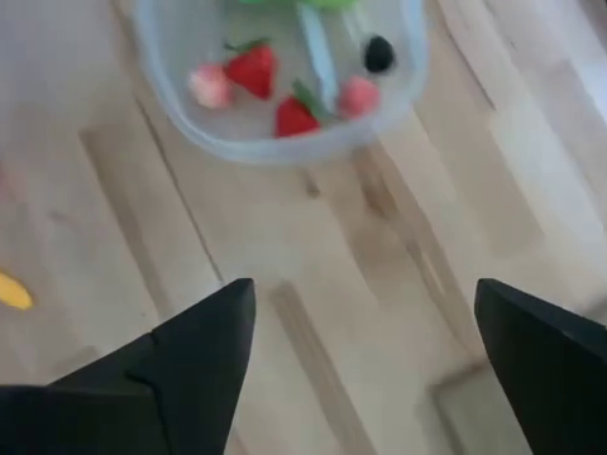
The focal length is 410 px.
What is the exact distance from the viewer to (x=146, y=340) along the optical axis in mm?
73

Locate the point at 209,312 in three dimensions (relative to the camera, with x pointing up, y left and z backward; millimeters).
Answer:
(-17, 19, -84)

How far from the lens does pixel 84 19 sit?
307mm

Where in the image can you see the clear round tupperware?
(277, 76)

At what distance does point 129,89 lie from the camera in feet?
0.983

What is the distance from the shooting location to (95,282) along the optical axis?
282mm

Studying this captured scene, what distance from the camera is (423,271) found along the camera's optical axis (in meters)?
0.282

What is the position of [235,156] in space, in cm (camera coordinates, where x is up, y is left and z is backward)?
(4.2, 4.0, -24.9)

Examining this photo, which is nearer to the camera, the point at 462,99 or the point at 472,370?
the point at 472,370

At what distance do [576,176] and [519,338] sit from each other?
0.268m

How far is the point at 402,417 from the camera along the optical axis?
269 millimetres

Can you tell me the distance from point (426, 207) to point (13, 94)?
0.298m

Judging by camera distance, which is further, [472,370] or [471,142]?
[471,142]

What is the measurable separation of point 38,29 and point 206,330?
1.072 feet

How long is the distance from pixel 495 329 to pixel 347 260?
0.622ft

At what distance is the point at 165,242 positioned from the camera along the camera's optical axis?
28.5 cm

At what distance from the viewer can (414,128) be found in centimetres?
29.5

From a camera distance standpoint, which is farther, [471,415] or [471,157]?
[471,157]
